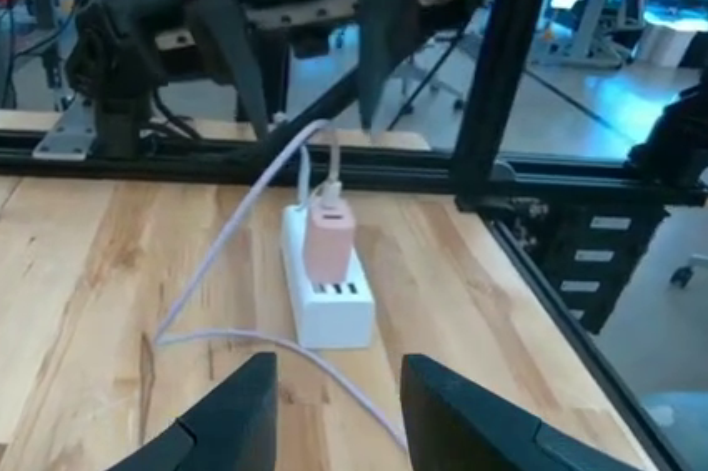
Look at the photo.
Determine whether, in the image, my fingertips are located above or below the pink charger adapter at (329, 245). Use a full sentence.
The fingertips appear below the pink charger adapter at (329, 245) in the image.
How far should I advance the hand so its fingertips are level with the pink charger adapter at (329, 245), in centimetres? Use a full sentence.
The fingertips would draw even with the pink charger adapter at (329, 245) after a forward move of 25.6 centimeters.
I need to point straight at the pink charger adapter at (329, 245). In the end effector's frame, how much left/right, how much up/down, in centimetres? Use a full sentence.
To line the gripper up with the pink charger adapter at (329, 245) in its own frame, it should move 1.3 centimeters to the right and 4.4 centimeters down.
